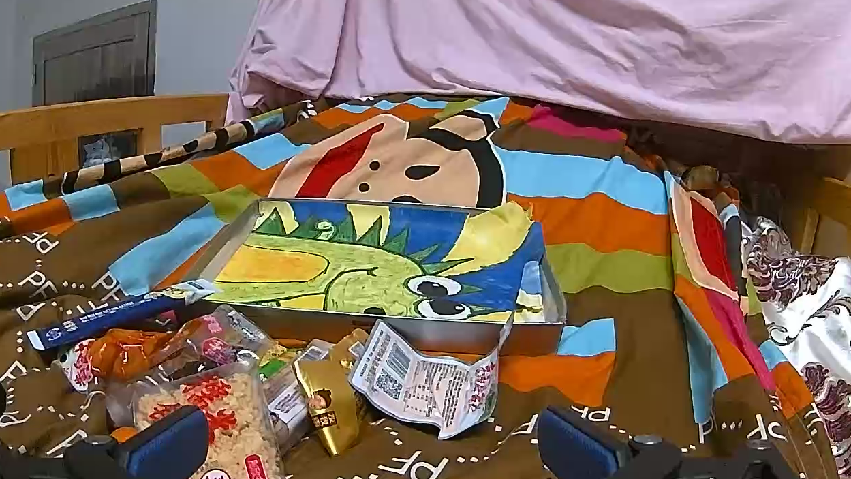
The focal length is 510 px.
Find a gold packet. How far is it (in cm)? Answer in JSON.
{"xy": [331, 400], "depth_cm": 29.9}
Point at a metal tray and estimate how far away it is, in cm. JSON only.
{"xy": [441, 335], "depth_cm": 41.3}
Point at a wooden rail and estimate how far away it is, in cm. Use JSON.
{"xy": [39, 135], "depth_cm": 60.7}
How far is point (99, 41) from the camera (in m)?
1.565
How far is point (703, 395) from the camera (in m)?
0.316
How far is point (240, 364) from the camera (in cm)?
29.5
